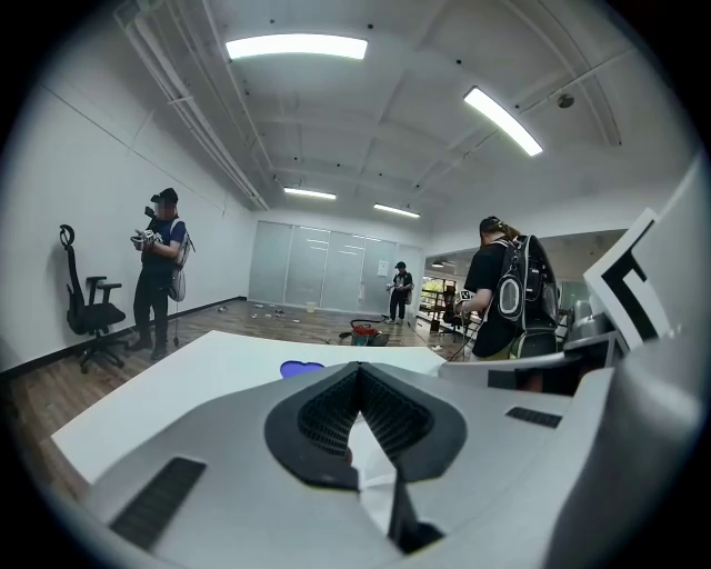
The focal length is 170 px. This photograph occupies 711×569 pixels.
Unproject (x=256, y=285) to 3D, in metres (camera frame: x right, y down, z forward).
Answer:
(-2.821, 0.035, 4.297)

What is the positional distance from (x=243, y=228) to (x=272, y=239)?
844mm

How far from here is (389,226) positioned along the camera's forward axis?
5026mm

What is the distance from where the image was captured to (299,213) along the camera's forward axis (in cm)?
450.9

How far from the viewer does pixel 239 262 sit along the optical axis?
3.87 m

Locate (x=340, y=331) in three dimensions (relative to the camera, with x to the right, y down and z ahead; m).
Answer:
(-0.297, 0.880, 2.998)

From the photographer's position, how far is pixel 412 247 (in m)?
5.19

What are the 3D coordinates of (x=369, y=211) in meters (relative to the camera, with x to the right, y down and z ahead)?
(0.388, -2.215, 4.897)

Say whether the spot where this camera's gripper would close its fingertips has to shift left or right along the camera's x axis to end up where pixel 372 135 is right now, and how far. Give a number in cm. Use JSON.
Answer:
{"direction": "right", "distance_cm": 27.6}

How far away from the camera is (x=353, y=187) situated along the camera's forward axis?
4228mm

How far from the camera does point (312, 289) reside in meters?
4.59

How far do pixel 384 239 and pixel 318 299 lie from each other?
105.29 inches

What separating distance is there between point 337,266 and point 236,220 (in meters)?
2.91

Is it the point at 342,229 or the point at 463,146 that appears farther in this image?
the point at 342,229

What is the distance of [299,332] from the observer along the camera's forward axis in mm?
2614

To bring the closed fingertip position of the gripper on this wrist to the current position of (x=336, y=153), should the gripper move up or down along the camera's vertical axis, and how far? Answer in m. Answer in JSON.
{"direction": "up", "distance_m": 2.917}

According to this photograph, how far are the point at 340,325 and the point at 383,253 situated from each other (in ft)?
8.67

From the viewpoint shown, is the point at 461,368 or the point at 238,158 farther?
the point at 238,158

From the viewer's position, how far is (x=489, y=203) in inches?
114.96

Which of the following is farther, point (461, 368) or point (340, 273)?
point (340, 273)

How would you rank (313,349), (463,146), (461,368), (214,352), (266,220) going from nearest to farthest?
(461,368)
(214,352)
(313,349)
(463,146)
(266,220)

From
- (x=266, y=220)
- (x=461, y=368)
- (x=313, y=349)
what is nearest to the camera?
(x=461, y=368)

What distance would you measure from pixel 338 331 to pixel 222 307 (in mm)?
2599

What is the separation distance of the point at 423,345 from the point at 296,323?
7.780 ft

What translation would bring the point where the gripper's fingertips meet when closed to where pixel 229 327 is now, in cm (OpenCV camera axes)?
(-197.8, 62.1, 208.3)

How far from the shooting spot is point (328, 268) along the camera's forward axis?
4.68 m

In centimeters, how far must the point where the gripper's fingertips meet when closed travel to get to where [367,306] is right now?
484.6
